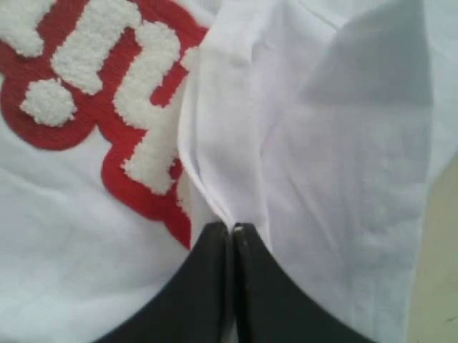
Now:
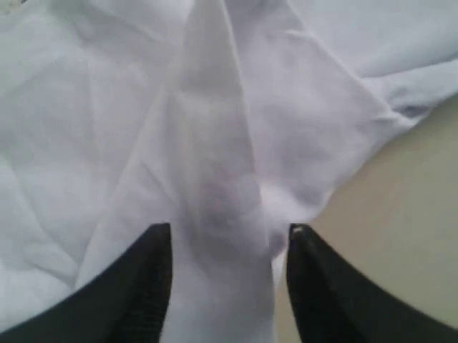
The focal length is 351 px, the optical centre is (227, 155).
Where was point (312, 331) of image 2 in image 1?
on the gripper
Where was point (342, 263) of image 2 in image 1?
on the gripper
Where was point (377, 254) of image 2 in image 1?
out of view
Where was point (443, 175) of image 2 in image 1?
out of view
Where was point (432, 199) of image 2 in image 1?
out of view
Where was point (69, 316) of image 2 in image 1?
on the gripper
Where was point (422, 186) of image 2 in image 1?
out of view
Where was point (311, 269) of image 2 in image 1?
on the gripper
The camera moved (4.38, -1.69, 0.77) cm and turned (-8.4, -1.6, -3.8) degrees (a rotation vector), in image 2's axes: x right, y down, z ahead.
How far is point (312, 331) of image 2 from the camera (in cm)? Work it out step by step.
In image 1: it moves with the camera, so can't triangulate
Estimated depth ≈ 9.7 cm
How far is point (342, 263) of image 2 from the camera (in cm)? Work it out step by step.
In image 1: it moves with the camera, so can't triangulate
Estimated depth ≈ 9.0 cm
